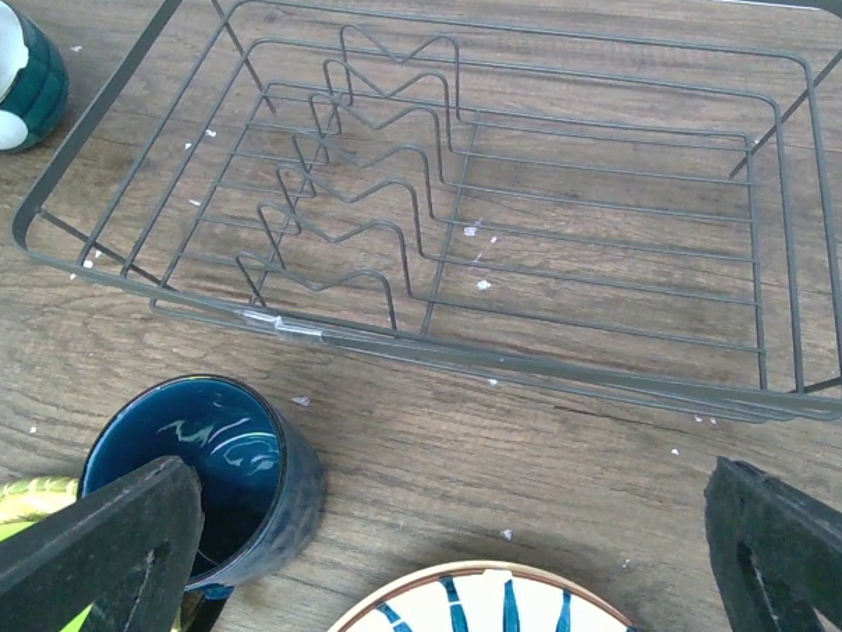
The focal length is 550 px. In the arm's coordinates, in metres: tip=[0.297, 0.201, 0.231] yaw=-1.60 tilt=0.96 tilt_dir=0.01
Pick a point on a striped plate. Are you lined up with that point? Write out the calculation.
Striped plate: at (481, 596)
Where the gripper would land if lowered vertically: (472, 565)
Offset right in the picture ~ 0.004 m
Offset up in the picture ~ -0.013 m
Picture right, in the arm's axes = (cos(yaw), sin(yaw)) = (cos(-1.60), sin(-1.60)) = (-0.029, -1.000)
Picture up, in the arm's axes = (-sin(yaw), cos(yaw)) = (1.000, -0.029)
Move = offset right * picture right + offset up * picture up = 0.004 * (-0.029, -1.000) + (-0.013) * (1.000, -0.029) = (-0.013, -0.004) m
Target = tip + move = (0.297, 0.201) + (-0.013, -0.004) = (0.284, 0.197) m
Length of the move = sqrt((-0.013)**2 + (-0.004)**2) = 0.014 m
Lined up (within 0.02 m)? 0.014 < 0.02, so yes
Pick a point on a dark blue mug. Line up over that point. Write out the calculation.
Dark blue mug: at (258, 470)
Where the gripper would land if lowered vertically: (472, 565)
Offset right in the picture ~ -0.120 m
Offset up in the picture ~ 0.049 m
Picture right, in the arm's axes = (cos(yaw), sin(yaw)) = (cos(-1.60), sin(-1.60)) = (-0.029, -1.000)
Picture up, in the arm's axes = (-sin(yaw), cos(yaw)) = (1.000, -0.029)
Move = offset right * picture right + offset up * picture up = -0.120 * (-0.029, -1.000) + 0.049 * (1.000, -0.029) = (0.052, 0.119) m
Target = tip + move = (0.297, 0.201) + (0.052, 0.119) = (0.349, 0.320) m
Length of the move = sqrt(0.052**2 + 0.119**2) = 0.130 m
Lined up before moving (within 0.02 m)? 0.130 >= 0.02, so no
